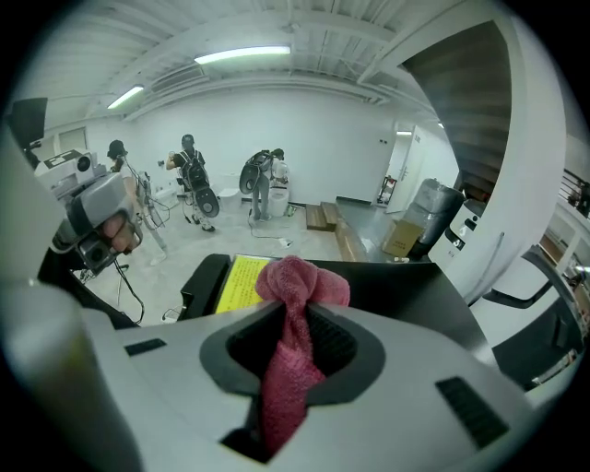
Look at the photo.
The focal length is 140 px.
The label @ column 238, row 281 is at a depth of 0.15 meters.
From the cloth @ column 294, row 309 to the label @ column 238, row 281 it is 0.08 meters.
From the lens, the cloth @ column 294, row 309 is about 0.10 meters away.
Seen from the camera, point column 416, row 174 lies at a depth of 2.46 meters.
Seen from the camera, point column 212, row 246 lies at a depth of 2.03 meters.
Measured from the camera, the farther of point column 226, row 244 and point column 246, row 202 is point column 246, row 202.
In camera coordinates, point column 230, row 305 has a depth of 0.12 meters.
